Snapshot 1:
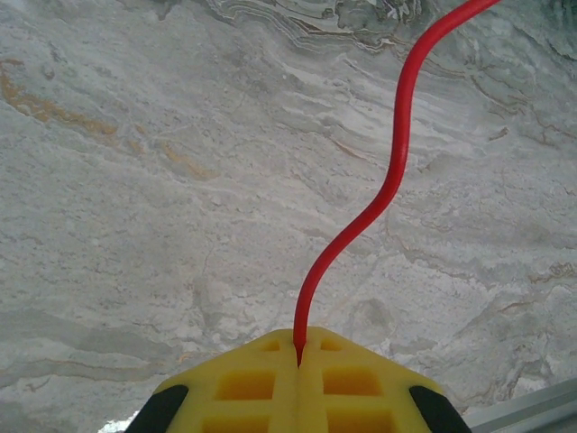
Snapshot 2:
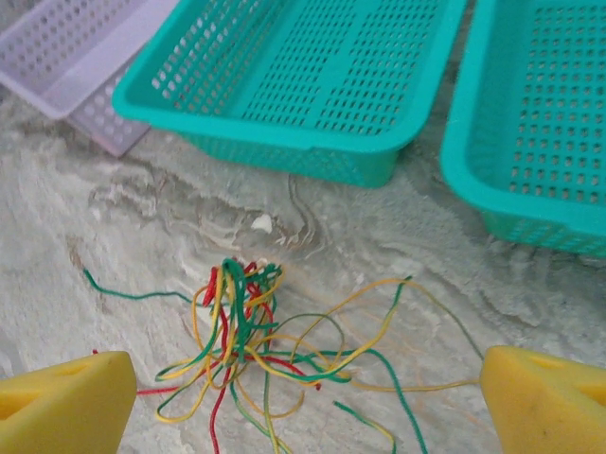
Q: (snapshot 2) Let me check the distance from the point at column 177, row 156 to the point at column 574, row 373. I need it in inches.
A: 15.9
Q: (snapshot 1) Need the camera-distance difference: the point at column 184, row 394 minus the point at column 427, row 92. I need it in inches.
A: -7.5
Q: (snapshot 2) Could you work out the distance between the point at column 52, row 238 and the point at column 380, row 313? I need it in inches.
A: 14.3
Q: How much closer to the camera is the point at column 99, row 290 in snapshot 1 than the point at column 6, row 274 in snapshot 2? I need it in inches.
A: 9.1
